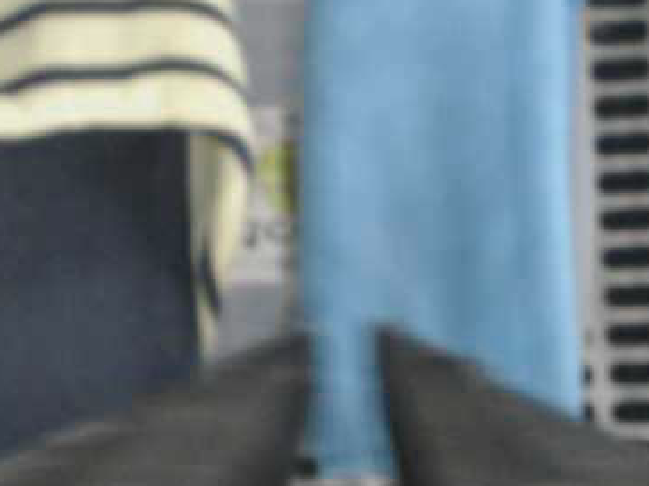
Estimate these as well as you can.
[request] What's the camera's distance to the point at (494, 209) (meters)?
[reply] approx. 0.312 m
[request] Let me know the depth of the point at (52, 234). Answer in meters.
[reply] approx. 0.351 m
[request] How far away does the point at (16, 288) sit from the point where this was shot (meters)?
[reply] approx. 0.348 m
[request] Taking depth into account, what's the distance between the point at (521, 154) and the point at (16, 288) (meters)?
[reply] approx. 0.156 m
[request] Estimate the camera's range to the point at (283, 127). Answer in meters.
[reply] approx. 0.352 m
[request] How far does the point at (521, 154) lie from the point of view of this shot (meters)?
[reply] approx. 0.311 m
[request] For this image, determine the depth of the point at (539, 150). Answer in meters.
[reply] approx. 0.311 m
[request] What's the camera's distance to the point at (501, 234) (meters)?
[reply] approx. 0.312 m
